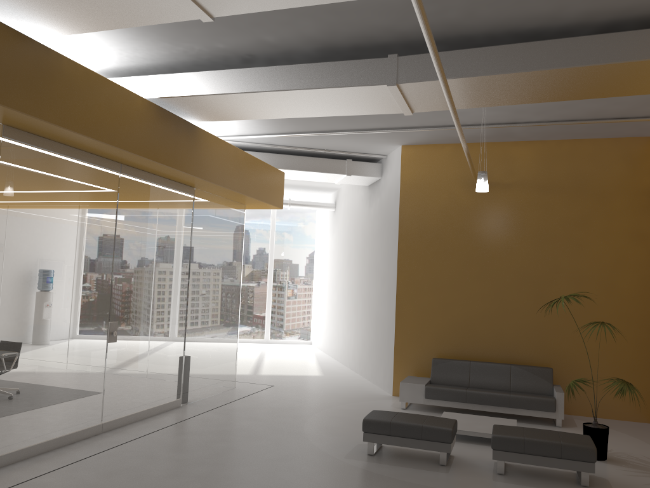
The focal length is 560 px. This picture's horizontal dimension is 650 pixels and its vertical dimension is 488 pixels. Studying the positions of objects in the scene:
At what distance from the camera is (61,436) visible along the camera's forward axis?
20.2 feet

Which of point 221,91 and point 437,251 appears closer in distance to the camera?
point 221,91

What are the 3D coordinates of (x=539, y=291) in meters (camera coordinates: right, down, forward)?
(3.56, 0.79, 9.33)

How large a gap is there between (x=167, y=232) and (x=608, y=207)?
22.7 ft

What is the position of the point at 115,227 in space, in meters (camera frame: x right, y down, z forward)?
(-2.58, -0.20, 6.95)

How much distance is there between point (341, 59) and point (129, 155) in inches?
106

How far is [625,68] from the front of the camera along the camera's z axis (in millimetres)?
5337

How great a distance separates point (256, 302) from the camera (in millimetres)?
17588

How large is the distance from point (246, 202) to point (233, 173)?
1.25 m

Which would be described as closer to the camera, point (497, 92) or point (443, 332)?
point (497, 92)

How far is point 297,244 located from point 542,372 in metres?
10.3

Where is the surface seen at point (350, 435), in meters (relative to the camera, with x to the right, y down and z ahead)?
(0.33, 2.44, 7.18)

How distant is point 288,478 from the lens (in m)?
5.49

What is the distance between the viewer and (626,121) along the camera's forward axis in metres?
8.12

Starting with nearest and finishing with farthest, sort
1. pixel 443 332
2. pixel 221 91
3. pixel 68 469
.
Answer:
pixel 68 469, pixel 221 91, pixel 443 332

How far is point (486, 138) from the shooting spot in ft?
31.5

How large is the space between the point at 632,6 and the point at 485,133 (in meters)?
4.22

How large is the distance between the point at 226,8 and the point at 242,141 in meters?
5.97

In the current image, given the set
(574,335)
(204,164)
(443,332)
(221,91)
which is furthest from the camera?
(443,332)

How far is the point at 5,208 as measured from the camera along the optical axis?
214 inches

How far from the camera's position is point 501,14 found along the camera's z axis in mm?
5284

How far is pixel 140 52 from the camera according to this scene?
657 cm

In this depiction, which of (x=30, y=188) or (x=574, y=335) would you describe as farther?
(x=574, y=335)
